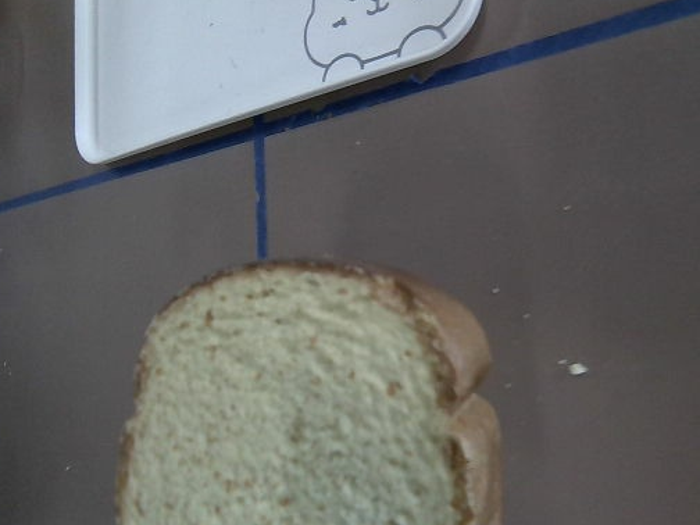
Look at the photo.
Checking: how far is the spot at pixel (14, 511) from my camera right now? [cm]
about 61.8 cm
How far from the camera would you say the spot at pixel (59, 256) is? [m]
about 0.597 m
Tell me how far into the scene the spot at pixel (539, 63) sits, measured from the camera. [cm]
about 33.0 cm
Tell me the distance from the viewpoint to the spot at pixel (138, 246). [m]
about 0.525 m
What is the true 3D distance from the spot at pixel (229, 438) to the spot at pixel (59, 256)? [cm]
about 49.6 cm
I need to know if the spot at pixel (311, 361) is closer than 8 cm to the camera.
no
